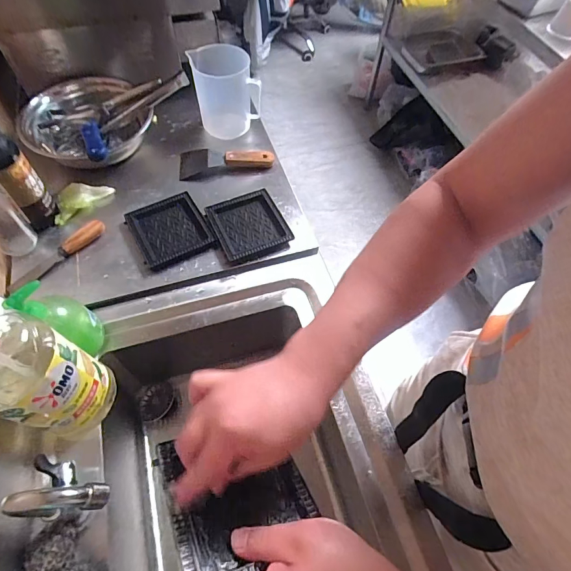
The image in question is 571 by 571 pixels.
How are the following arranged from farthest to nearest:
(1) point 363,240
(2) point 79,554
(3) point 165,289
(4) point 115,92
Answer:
(1) point 363,240 → (4) point 115,92 → (3) point 165,289 → (2) point 79,554

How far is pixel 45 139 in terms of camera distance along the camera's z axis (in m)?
0.783

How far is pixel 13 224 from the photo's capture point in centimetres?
63.1

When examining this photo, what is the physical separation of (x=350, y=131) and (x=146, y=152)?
1756 millimetres

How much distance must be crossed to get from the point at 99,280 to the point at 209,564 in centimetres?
49.4

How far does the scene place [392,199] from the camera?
2.015 meters

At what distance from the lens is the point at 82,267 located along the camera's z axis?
661 millimetres

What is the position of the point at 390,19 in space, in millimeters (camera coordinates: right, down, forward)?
(599, -1510, 2156)

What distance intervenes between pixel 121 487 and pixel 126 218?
452mm

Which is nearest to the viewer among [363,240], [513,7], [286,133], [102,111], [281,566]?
[281,566]

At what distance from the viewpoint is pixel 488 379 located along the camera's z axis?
1.079ft

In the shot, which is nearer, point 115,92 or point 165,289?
point 165,289

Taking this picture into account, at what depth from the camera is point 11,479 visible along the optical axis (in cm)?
46.3

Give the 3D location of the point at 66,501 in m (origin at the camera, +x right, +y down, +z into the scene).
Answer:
(-0.187, 0.184, 0.324)

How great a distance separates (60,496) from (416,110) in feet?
7.544

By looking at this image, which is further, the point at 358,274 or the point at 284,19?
the point at 284,19

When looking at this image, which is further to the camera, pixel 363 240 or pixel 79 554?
pixel 363 240

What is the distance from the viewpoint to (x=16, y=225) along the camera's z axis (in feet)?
2.086

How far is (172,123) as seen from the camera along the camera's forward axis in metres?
0.884

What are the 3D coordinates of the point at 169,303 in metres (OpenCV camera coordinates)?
(-0.198, 0.031, 0.645)

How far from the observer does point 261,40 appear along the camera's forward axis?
230.4cm

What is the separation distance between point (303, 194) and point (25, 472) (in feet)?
5.786

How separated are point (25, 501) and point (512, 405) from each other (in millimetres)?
401
